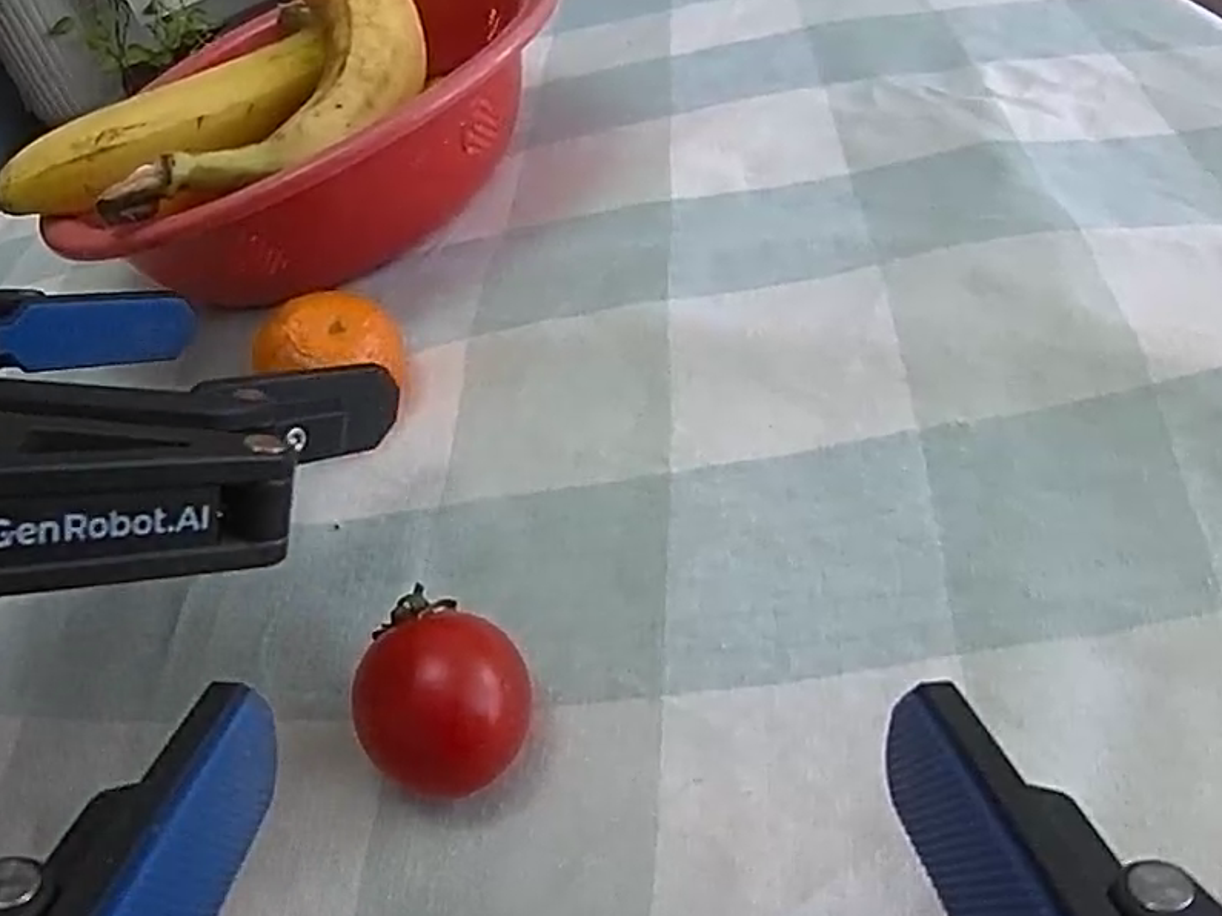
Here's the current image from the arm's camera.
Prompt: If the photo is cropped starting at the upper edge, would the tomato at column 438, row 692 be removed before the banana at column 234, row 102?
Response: No.

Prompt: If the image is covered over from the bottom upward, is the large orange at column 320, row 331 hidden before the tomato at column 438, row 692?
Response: No.

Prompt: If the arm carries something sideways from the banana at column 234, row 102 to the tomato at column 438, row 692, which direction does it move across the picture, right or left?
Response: Right.

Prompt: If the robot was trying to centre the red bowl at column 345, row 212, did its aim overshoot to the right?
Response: Yes.

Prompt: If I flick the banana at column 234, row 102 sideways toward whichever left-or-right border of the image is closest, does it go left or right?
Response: Left.

